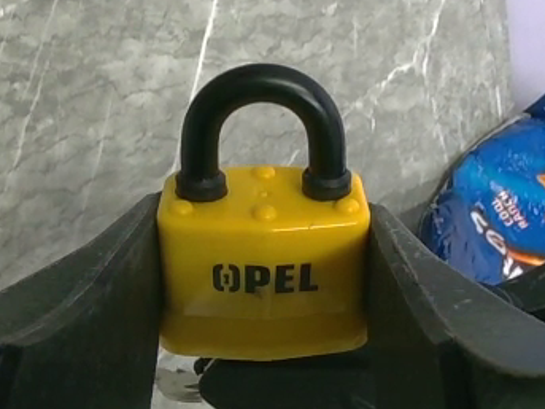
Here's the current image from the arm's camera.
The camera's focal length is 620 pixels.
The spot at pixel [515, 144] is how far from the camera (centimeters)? Around 53.7 cm.
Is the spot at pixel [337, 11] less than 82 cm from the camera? Yes.
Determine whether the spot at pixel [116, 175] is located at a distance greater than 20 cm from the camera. Yes.
